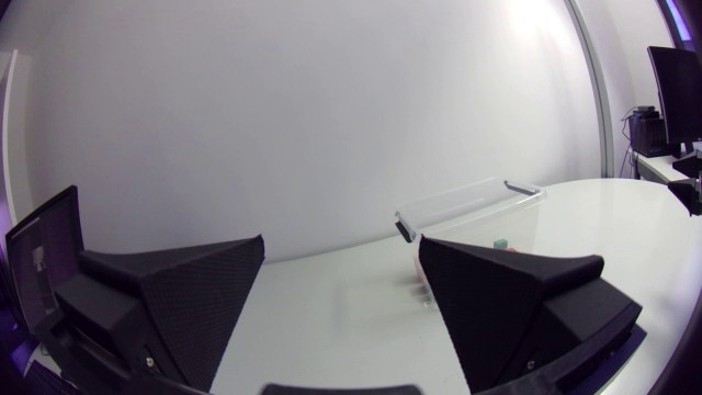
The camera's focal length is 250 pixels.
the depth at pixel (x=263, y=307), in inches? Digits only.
21.1

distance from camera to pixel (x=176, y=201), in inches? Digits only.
30.4

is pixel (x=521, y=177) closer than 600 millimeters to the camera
no

